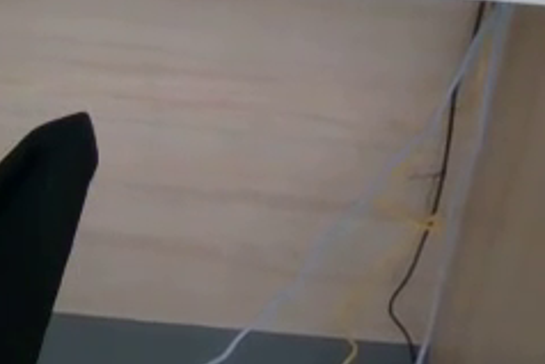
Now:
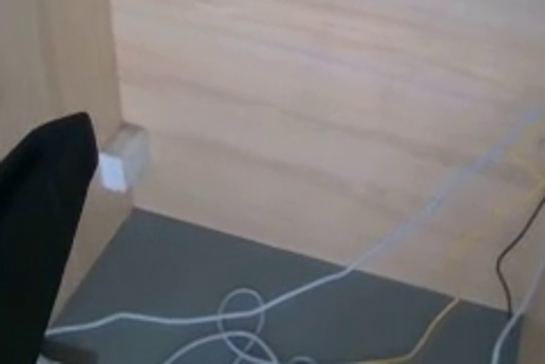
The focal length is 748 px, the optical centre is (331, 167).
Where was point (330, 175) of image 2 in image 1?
[196, 241]
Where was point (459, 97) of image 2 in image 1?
[317, 144]
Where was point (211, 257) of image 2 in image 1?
[83, 348]
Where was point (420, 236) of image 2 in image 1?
[307, 288]
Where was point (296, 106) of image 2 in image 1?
[141, 177]
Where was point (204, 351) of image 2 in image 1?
out of view
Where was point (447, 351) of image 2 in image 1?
out of view
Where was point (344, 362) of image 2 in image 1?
out of view
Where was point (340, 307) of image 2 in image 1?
out of view
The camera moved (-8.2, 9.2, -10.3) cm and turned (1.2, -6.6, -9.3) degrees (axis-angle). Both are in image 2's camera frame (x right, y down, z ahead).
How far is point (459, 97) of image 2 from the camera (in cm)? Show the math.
Match in image 1: (317, 144)
Lens distortion: small
With the camera's turn undone = (317, 144) rotated by (-1.2, 6.6, 9.3) degrees = (406, 165)
Disparity in y = 165 - 97 = 68 px
Pixels from centre = 165 - 167 = -2 px
Depth = (focal length * move down - pixels from centre * move ahead) / disparity = (748 * 9.2 - (-2) * (-10.3)) / 68 = (6881.6 - 20.6) / 68 = 6861 / 68 = 100.9 cm
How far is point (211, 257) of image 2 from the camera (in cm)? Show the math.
Match in image 1: (83, 348)
Lens distortion: small
With the camera's turn undone = (83, 348) rotated by (-1.2, 6.6, 9.3) degrees = (148, 324)
Disparity in y = 324 - 257 = 67 px
Pixels from centre = 324 - 167 = 157 px
Depth = (focal length * move down - pixels from centre * move ahead) / disparity = (748 * 9.2 - 157 * (-10.3)) / 67 = (6881.6 - (-1617.1)) / 67 = 8498.7 / 67 = 126.8 cm
